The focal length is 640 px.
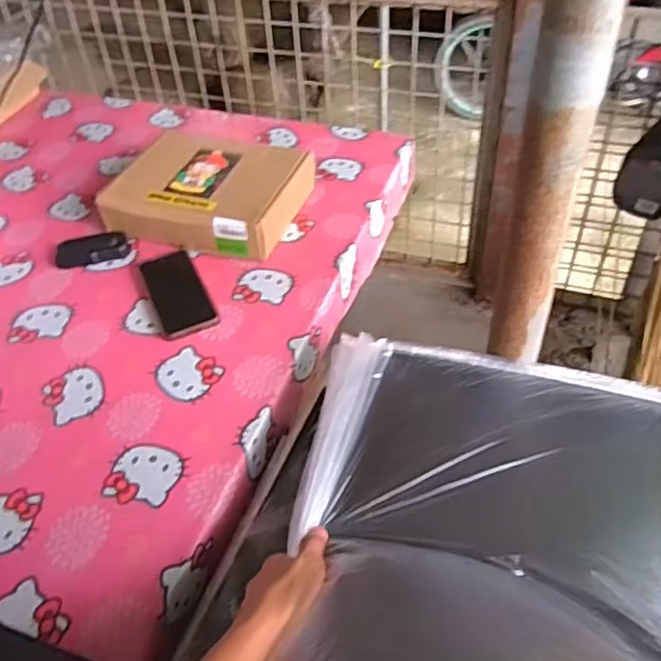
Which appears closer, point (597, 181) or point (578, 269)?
point (597, 181)

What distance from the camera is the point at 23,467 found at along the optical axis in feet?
2.382

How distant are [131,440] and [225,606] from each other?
0.236m

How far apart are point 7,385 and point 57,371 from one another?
62 millimetres

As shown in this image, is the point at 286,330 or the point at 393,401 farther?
the point at 286,330

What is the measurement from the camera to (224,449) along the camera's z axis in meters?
0.720

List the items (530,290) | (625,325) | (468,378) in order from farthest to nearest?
(625,325)
(468,378)
(530,290)

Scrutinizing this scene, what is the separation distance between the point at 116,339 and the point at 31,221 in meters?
0.368

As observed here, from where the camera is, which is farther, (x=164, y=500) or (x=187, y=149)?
(x=187, y=149)

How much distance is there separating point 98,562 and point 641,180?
3.448 feet

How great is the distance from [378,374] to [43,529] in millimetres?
394

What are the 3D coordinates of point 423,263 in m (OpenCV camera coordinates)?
(0.213, -0.155, 1.462)

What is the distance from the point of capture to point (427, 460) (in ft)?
2.133

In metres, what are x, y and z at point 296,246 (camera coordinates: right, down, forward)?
(-0.053, -0.129, 0.977)

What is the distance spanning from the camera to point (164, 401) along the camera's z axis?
778 millimetres

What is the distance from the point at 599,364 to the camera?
1.373 m

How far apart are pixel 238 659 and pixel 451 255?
1118 millimetres

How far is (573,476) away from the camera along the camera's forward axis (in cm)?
60.3

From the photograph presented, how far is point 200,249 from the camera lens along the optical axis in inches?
38.56

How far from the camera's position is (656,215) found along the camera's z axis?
3.760 ft

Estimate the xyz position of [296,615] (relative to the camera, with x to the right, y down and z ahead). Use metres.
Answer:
(-0.027, 0.220, 0.493)

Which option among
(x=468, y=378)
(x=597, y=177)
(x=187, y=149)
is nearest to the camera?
(x=468, y=378)

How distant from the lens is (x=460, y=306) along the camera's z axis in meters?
1.468
